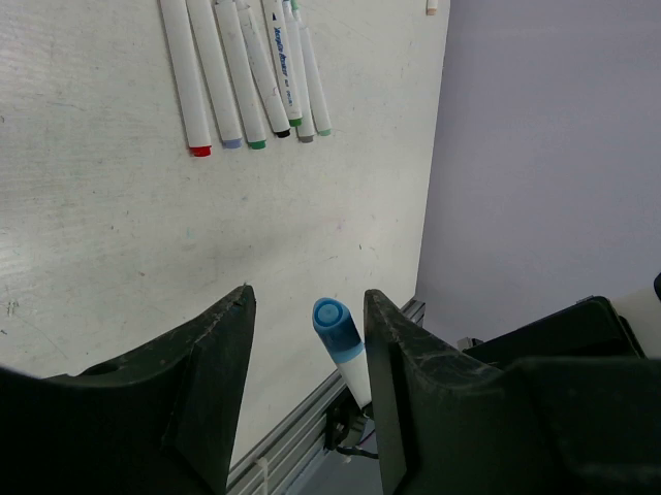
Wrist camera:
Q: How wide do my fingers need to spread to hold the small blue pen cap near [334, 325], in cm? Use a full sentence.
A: The width of the small blue pen cap near [334, 325] is 1.2 centimeters.
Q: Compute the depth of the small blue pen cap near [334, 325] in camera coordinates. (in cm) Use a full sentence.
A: Seen from the camera, the small blue pen cap near [334, 325] lies at a depth of 13.1 centimeters.
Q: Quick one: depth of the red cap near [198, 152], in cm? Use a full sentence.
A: The red cap near [198, 152] lies at roughly 24.5 centimeters from the camera.
